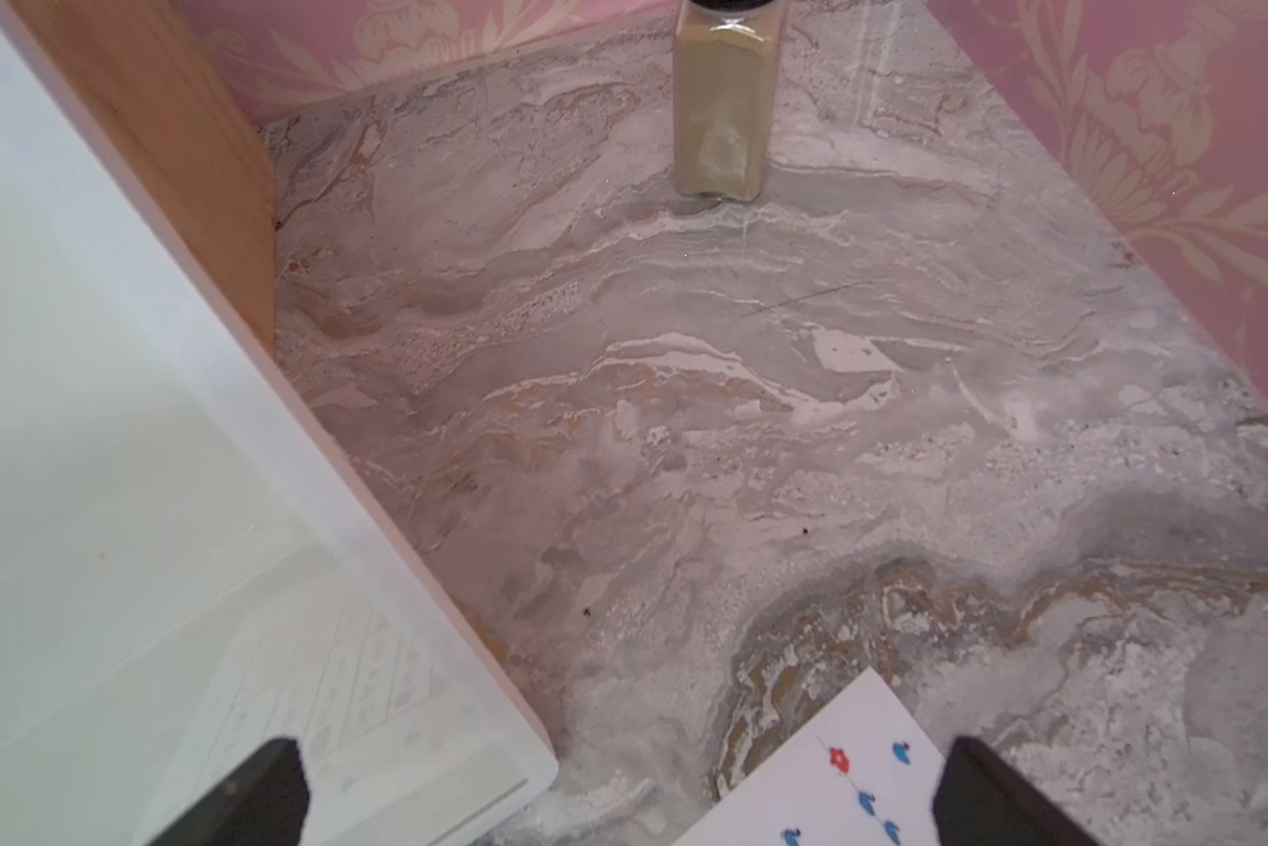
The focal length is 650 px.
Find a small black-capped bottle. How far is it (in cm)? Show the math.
Location: (729, 57)
Edges: (672, 47), (781, 56)
Size in the image = sqrt((781 - 672)^2 + (56 - 47)^2) = 109 px
Physical size ≈ 4.4 cm
Distance from the camera = focal length * physical size / size in the image = 650 * 4.4 / 109 = 26.2 cm
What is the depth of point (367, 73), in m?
0.402
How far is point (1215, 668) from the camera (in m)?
0.218
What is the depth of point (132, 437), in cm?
10.5
